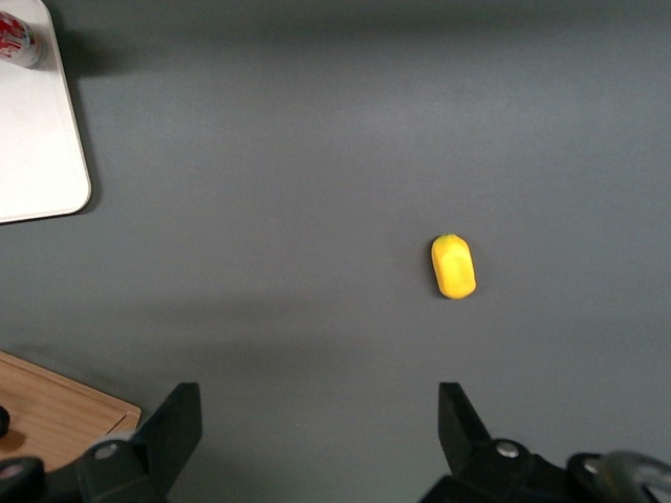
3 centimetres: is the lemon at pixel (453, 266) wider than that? yes
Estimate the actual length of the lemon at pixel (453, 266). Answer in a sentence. Judging from the image, the lemon at pixel (453, 266) is about 8.3 centimetres long.
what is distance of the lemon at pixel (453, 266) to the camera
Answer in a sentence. The image puts the lemon at pixel (453, 266) at a depth of 48.7 centimetres.
